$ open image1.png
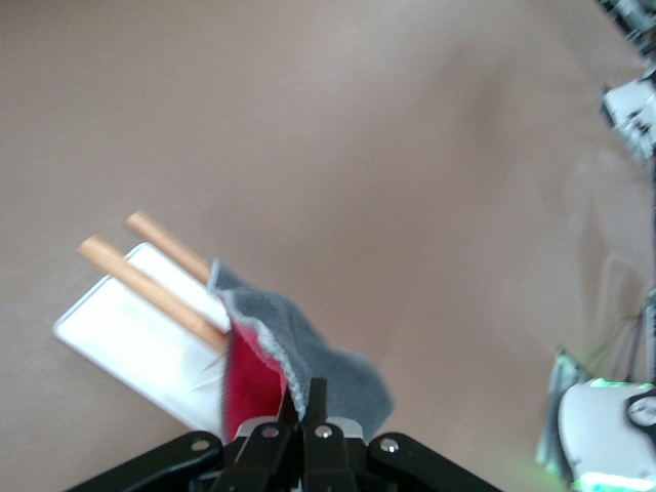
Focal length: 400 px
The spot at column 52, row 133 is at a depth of 15 inches.
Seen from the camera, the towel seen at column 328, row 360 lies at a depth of 10 inches.
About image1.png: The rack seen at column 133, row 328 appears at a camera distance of 14 inches.
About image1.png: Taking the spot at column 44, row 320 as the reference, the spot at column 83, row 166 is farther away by 2 inches.
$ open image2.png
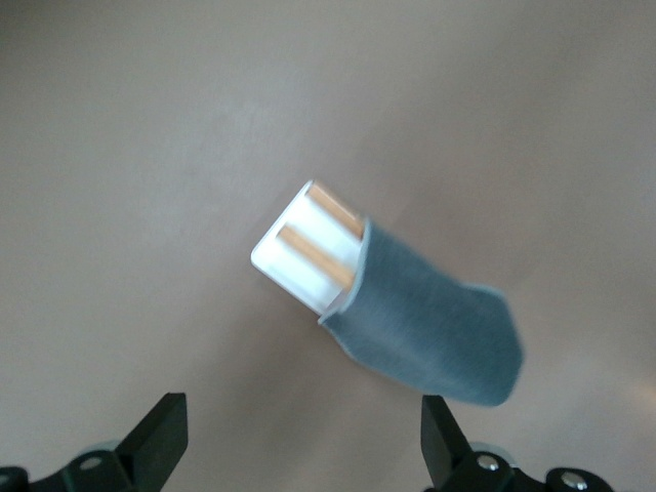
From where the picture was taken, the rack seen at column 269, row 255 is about 16 inches away.
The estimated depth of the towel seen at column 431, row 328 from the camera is 13 inches.
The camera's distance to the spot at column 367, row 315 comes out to 12 inches.
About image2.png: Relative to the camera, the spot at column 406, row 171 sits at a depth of 17 inches.
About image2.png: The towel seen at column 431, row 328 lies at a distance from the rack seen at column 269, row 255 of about 7 inches.
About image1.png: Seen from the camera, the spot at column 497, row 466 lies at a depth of 20 inches.
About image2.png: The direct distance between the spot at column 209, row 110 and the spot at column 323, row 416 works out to 13 inches.
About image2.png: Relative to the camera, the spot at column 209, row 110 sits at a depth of 15 inches.
